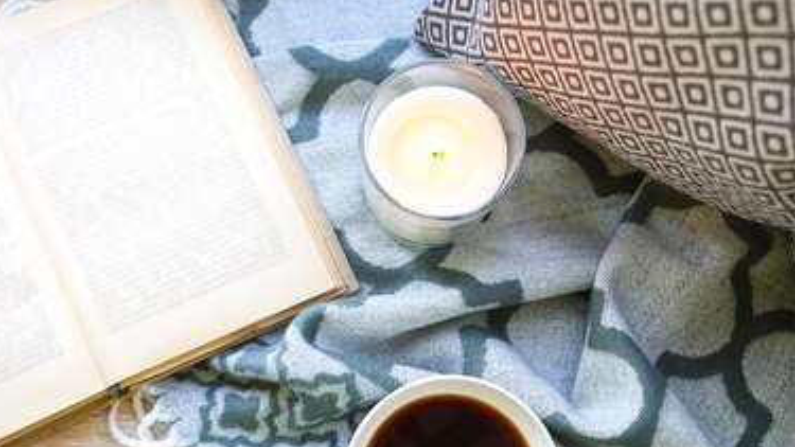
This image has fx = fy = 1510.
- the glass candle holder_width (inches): 2.8
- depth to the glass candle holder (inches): 25.7
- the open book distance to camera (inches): 26.1
